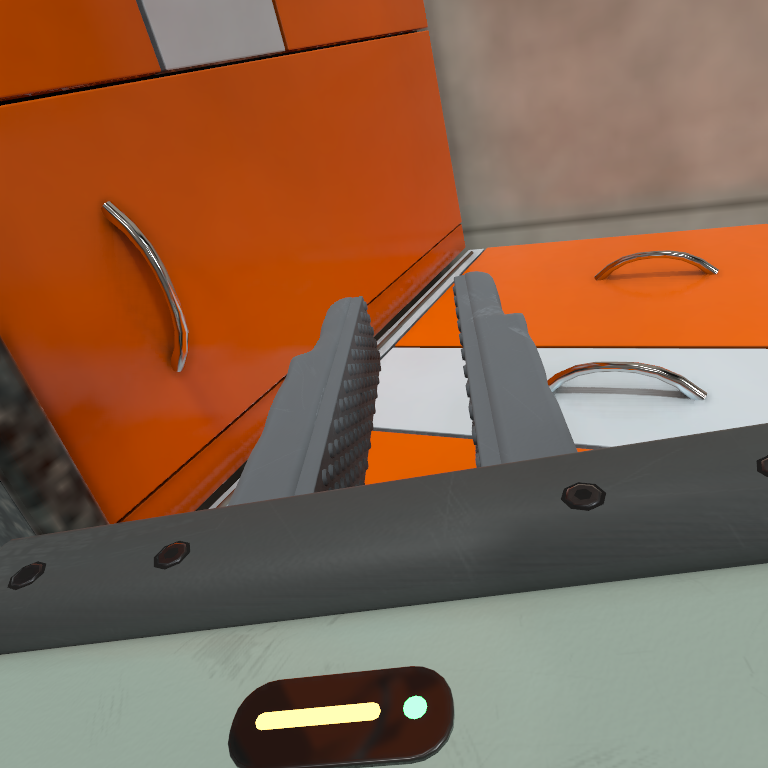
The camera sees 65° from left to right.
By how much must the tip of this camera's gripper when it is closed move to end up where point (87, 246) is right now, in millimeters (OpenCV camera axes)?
(-210, -73, 218)

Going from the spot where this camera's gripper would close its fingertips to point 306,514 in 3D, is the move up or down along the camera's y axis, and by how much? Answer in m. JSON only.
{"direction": "down", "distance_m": 0.036}

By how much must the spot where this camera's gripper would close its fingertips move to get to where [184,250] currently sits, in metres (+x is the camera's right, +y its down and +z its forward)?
(-0.168, -0.087, 0.289)

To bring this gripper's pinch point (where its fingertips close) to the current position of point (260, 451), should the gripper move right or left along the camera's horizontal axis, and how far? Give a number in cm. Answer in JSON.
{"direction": "left", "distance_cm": 3.3}

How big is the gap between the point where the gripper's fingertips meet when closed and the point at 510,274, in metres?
0.67

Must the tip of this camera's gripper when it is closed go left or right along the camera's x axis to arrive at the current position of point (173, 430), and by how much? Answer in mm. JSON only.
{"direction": "left", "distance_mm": 176}

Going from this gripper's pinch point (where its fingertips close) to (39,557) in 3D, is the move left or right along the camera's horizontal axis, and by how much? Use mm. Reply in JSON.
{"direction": "left", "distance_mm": 57}

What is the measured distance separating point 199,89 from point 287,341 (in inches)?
9.01

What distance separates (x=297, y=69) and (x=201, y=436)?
0.37 m

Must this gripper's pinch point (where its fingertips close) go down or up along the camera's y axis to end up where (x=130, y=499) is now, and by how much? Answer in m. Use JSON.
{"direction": "down", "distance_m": 0.104}

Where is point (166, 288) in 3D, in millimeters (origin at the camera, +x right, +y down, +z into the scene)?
(-155, -68, 425)

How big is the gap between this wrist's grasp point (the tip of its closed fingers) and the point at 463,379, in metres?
0.41

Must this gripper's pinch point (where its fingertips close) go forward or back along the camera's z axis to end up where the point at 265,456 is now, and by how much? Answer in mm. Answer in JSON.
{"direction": "back", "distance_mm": 74}

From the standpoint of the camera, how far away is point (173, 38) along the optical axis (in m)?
0.46

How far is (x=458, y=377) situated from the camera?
59.5cm

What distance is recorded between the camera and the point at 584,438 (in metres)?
0.46

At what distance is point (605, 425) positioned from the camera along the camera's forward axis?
1.542ft

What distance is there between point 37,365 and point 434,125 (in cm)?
66.3

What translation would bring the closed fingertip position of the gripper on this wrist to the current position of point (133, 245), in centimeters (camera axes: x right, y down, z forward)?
(-19.2, -8.1, 24.9)

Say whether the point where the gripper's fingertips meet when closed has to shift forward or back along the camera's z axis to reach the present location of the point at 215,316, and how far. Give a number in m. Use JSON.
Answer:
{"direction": "forward", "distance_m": 0.320}
